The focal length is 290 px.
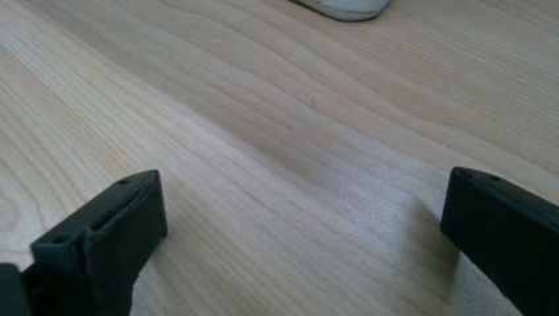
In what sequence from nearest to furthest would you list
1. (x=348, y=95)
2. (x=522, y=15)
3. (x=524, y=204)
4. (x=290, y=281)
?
(x=524, y=204)
(x=290, y=281)
(x=348, y=95)
(x=522, y=15)

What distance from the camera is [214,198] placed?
10.1 centimetres

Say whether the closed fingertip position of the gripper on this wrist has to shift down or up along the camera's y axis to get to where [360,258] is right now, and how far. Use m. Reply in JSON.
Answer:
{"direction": "down", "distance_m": 0.026}

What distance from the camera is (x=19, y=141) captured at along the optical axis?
0.111m

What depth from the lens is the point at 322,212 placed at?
9.9 centimetres

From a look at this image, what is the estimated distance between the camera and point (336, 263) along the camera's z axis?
0.092 meters

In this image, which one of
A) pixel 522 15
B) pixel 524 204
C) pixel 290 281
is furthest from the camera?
pixel 522 15

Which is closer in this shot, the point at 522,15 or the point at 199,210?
the point at 199,210

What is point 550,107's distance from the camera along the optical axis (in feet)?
0.390

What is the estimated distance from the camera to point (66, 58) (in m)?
0.131

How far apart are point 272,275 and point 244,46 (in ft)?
0.330

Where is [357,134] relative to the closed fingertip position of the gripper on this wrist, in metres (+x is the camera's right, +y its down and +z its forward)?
(0.022, -0.016, 0.000)

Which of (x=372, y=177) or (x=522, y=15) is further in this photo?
(x=522, y=15)

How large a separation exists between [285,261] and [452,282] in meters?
0.053

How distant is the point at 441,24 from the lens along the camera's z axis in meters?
0.141

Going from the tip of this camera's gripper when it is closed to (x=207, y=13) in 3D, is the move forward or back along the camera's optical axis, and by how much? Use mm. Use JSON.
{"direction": "forward", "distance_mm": 32}

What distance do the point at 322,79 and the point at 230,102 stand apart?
0.135 feet

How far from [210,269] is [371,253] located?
0.052 meters

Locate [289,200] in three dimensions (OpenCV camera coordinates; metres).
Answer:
(0.004, 0.015, 0.101)

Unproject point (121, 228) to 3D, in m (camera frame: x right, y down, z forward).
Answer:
(-0.034, 0.015, 0.062)

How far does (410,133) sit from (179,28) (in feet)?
0.384

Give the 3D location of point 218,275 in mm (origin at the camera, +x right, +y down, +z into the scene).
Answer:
(-19, 37, 90)

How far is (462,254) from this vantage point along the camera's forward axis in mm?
93

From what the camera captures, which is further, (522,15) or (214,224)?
(522,15)

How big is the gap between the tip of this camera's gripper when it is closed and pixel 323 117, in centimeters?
2.5

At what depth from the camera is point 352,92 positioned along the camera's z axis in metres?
0.122

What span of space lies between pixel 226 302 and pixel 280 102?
0.252ft
